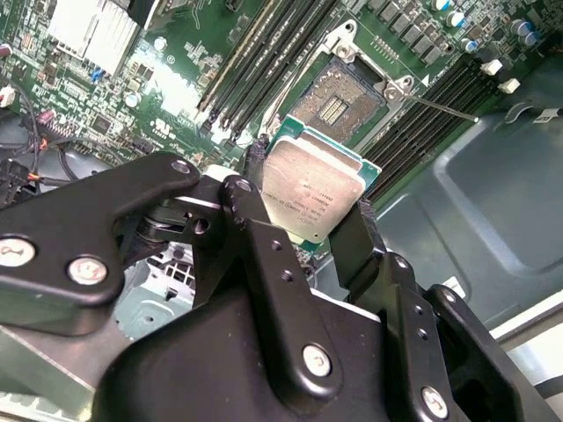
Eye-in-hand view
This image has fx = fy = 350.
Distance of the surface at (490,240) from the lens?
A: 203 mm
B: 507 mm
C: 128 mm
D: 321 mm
A
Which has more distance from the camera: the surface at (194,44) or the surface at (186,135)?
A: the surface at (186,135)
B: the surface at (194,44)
A
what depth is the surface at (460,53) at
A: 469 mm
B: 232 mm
B
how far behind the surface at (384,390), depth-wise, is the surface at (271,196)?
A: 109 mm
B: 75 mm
B
